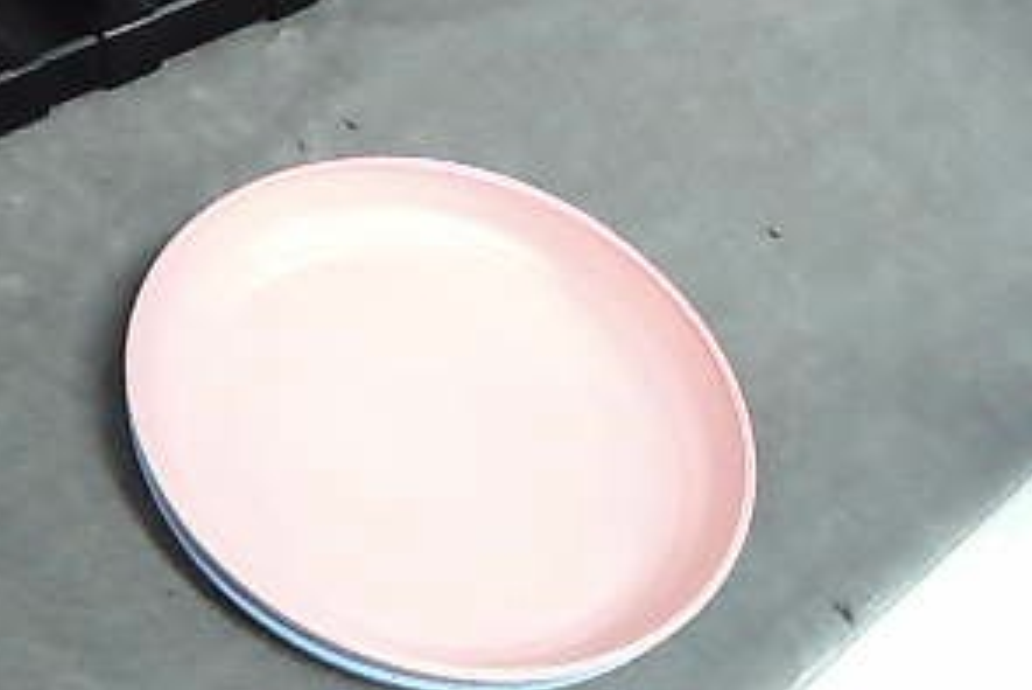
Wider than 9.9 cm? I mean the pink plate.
Yes

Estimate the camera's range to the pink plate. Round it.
52 cm

